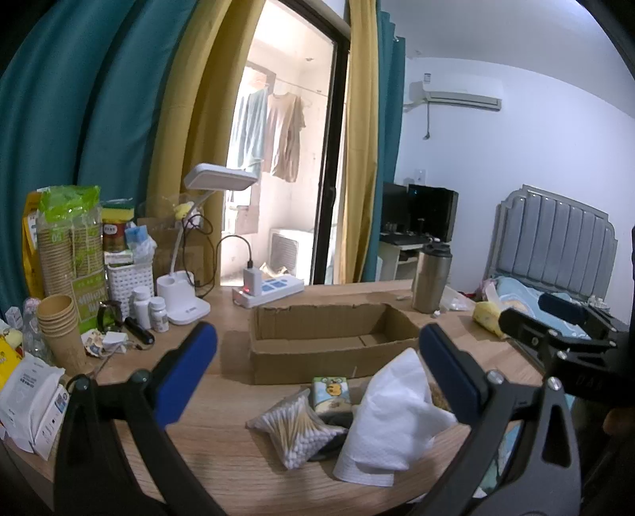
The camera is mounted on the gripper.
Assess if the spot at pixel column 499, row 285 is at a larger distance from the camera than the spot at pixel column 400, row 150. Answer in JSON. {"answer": false}
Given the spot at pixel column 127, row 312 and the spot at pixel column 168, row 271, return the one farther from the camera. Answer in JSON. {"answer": "spot at pixel column 168, row 271"}
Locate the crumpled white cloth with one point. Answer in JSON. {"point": [393, 413]}
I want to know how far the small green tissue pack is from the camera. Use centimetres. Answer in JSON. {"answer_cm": 27.6}
